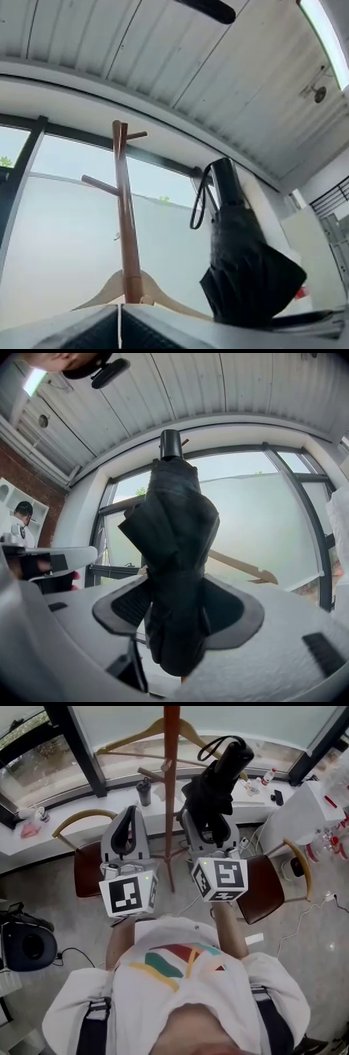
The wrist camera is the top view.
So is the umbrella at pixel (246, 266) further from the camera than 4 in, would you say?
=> yes
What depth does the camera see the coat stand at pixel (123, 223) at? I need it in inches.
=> 12.5 in
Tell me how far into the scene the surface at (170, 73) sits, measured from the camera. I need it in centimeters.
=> 160.4 cm
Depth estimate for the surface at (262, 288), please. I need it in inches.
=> 5.3 in
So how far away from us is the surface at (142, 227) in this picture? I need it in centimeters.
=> 113.7 cm
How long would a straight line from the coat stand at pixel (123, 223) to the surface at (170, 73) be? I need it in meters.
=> 1.654 m
